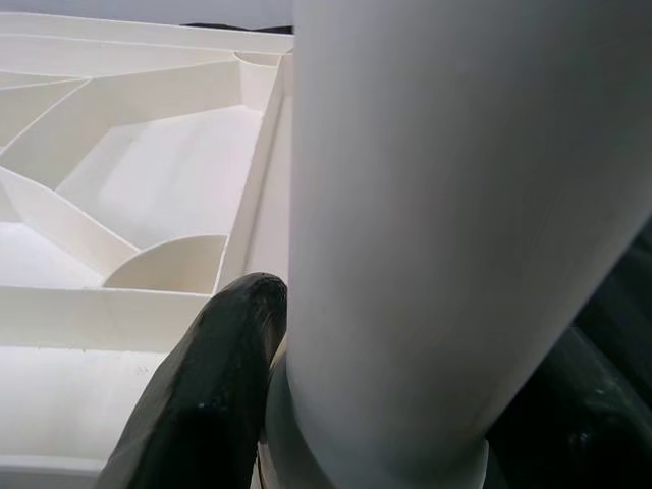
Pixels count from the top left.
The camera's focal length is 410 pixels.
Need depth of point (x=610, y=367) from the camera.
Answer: Around 6.0 cm
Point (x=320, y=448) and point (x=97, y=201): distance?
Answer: Around 22.2 cm
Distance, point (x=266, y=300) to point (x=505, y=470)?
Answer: Around 4.7 cm
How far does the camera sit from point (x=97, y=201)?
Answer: Around 23.5 cm
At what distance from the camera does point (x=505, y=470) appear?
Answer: Around 6.2 cm
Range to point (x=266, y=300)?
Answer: Around 7.6 cm
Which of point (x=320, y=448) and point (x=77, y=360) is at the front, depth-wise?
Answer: Point (x=320, y=448)
